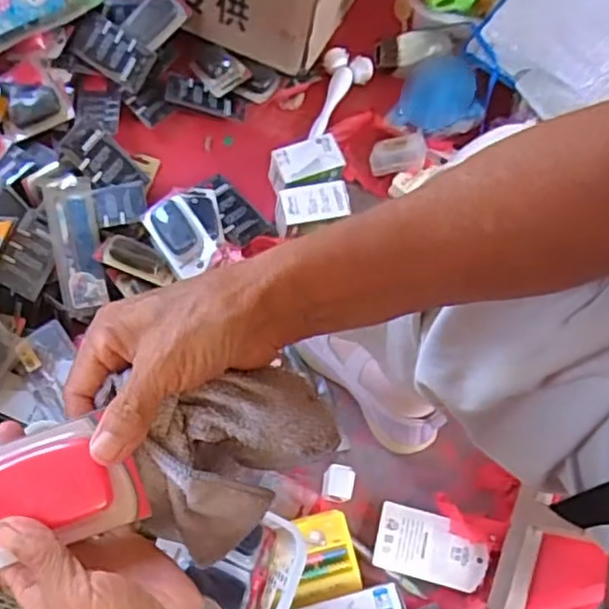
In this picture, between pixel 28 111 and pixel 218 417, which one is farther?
pixel 28 111

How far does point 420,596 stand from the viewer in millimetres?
720

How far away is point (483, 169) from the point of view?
33.2cm

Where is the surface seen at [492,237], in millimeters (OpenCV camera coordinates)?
(81, -26, 323)

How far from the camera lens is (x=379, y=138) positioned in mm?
924

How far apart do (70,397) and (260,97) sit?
70.9 centimetres

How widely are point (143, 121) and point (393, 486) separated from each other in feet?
1.901

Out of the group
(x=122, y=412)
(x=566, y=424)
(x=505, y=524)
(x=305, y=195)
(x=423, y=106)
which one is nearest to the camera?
(x=122, y=412)

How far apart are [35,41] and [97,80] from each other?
0.093m

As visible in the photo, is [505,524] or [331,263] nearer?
[331,263]

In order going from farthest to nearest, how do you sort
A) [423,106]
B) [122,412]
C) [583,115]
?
[423,106], [583,115], [122,412]

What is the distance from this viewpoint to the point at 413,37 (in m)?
0.957

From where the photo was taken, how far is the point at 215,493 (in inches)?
11.73

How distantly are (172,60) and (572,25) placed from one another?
499 millimetres

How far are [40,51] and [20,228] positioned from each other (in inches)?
10.91

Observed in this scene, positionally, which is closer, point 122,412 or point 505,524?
point 122,412

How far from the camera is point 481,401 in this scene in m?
0.407

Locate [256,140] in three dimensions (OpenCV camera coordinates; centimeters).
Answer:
(-7.4, -21.5, 93.1)

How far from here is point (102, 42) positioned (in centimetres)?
88.1

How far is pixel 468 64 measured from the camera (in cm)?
92.2

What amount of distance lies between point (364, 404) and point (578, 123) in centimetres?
47.2

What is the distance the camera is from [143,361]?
0.281 m

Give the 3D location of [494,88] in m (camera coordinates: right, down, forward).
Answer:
(0.224, -0.257, 0.925)
